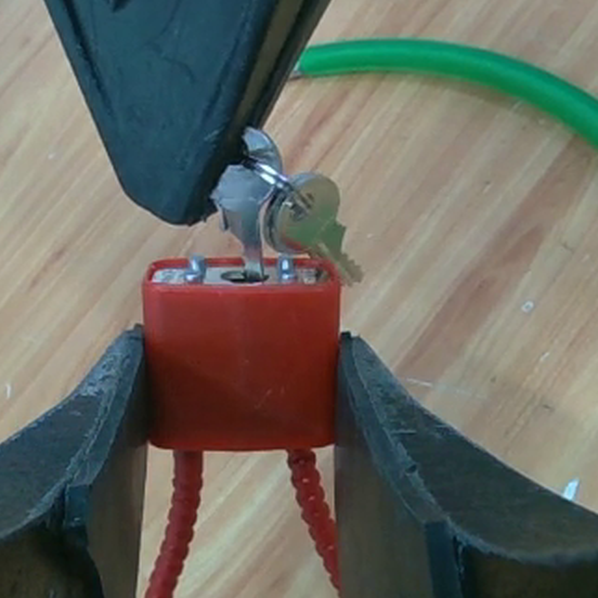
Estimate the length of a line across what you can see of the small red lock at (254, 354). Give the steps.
Physical span ≈ 3.1 cm
Endpoints: (145, 354), (337, 354)
Span in pixels = 337 − 145 = 192 px
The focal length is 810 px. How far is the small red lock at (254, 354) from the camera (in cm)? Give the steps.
Depth = focal length × physical span ÷ span in pixels = 810 × 3.1 ÷ 192 = 13.1 cm
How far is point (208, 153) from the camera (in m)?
0.121
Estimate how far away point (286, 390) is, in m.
0.133
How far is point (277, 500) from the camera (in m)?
0.238
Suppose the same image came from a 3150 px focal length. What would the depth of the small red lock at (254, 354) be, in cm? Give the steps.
Depth = focal length × physical span ÷ span in pixels = 3150 × 3.1 ÷ 192 = 50.9 cm
